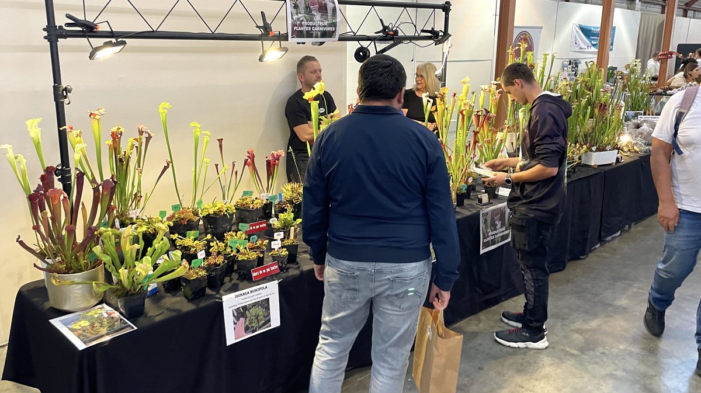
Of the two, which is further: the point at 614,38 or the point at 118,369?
the point at 614,38

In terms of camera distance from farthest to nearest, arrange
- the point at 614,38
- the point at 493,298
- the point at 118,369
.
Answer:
the point at 614,38 > the point at 493,298 > the point at 118,369

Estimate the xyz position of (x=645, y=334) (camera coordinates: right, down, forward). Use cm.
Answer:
(169, 79, 293)

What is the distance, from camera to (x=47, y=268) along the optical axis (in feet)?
5.84

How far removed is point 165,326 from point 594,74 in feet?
12.9

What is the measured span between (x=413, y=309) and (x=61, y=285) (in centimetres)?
121

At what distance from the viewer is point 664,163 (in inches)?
97.3

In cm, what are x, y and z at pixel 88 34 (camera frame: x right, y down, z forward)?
(-120, -74, 235)

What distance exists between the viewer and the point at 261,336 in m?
2.02

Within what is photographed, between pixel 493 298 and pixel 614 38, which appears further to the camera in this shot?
pixel 614 38

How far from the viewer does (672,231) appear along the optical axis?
99.7 inches

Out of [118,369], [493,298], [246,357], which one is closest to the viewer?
[118,369]

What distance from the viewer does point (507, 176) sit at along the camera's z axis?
107 inches

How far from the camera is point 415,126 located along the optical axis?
1679mm

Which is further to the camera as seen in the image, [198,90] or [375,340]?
[198,90]

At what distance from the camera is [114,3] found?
9.53 ft

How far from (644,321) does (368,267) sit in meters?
2.17

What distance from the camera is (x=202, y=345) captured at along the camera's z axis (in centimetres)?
185

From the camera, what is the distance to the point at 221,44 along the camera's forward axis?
3.42 m

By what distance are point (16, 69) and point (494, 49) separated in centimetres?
579

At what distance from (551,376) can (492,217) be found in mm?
901

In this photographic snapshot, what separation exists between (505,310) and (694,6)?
1872cm

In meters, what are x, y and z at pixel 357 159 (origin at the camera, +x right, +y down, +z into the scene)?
(0.02, -0.12, 1.65)
